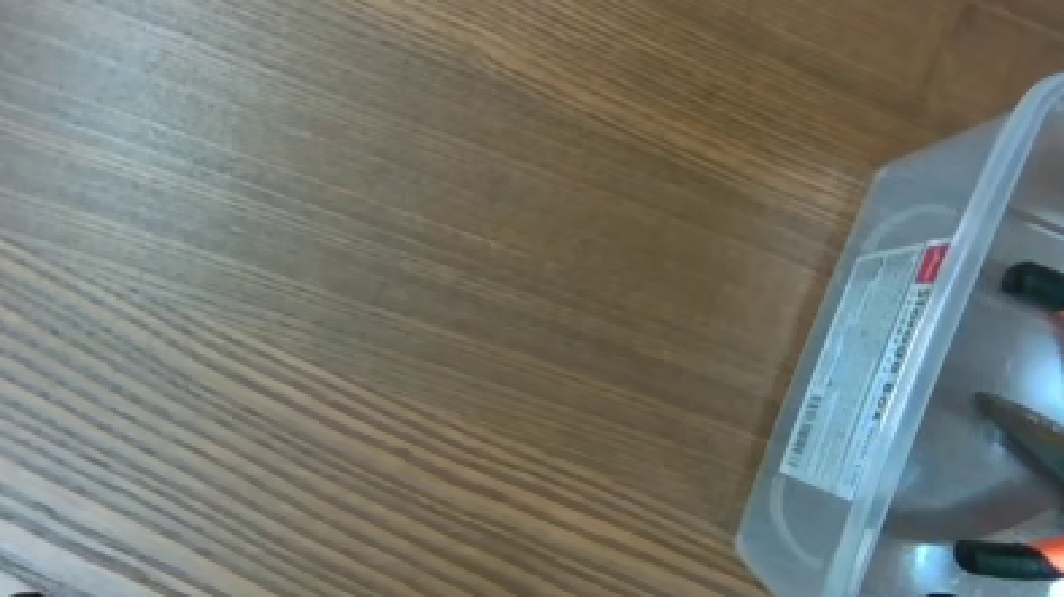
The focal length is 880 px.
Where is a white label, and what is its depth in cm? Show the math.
Position in the image: (889, 284)
Edges: (816, 484), (903, 248)
Apparent size = √((903 − 816)² + (484 − 248)²) = 252 px
Actual size ≈ 7.7 cm
Distance = focal length × actual size / apparent size = 880 × 7.7 / 252 = 26.9 cm
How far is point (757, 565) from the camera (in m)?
0.320
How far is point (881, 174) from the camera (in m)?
0.326
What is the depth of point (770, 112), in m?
0.325
